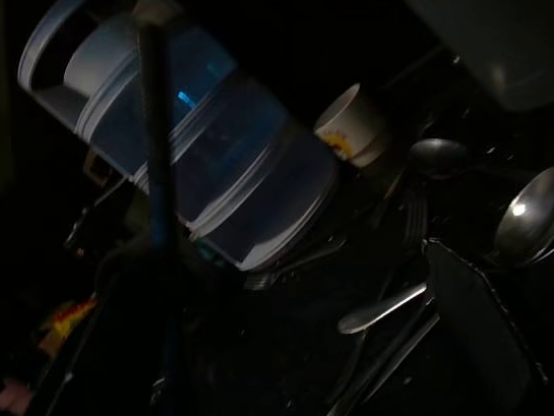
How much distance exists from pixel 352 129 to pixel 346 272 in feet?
0.65

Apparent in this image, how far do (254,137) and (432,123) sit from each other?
0.23 metres

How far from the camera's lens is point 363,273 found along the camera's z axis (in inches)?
14.80

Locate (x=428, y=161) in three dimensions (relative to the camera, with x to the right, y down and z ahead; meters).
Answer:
(0.145, -0.045, 0.389)

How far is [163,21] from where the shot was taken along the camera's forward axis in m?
0.53

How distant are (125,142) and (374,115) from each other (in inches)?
13.32

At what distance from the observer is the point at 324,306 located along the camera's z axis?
39.1 cm

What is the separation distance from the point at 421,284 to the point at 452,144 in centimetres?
15.3

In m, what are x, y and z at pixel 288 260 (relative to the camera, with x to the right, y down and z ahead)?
(0.014, 0.068, 0.536)

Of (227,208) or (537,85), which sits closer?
(537,85)

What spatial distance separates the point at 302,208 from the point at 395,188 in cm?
16.4

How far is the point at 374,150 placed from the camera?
0.52 metres

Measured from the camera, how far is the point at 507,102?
35.0 cm

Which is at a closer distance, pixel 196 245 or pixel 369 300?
pixel 369 300

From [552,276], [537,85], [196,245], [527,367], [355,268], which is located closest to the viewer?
[527,367]

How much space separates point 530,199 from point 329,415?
192 mm

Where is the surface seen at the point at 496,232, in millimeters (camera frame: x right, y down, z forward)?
(141, 15, 262)

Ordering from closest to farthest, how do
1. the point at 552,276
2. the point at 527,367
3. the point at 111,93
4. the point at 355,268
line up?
1. the point at 527,367
2. the point at 552,276
3. the point at 355,268
4. the point at 111,93

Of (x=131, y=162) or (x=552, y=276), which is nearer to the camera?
(x=552, y=276)

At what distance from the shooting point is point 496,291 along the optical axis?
77mm

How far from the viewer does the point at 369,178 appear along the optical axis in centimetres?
50.6

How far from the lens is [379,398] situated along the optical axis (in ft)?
0.88

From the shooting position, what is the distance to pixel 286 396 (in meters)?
0.34
